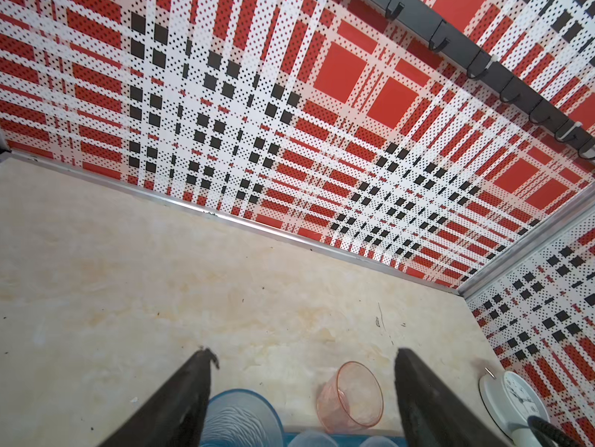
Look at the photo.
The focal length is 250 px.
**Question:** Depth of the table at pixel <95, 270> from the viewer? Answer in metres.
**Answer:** around 0.379 m

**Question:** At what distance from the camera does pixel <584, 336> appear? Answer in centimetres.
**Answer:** around 56.2 cm

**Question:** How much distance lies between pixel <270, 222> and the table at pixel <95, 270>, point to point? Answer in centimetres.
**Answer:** around 36.3 cm

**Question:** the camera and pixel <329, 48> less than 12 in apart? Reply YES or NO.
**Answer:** NO

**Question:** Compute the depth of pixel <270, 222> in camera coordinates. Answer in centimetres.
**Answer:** around 65.1 cm

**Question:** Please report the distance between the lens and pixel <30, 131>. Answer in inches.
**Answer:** around 18.0 in

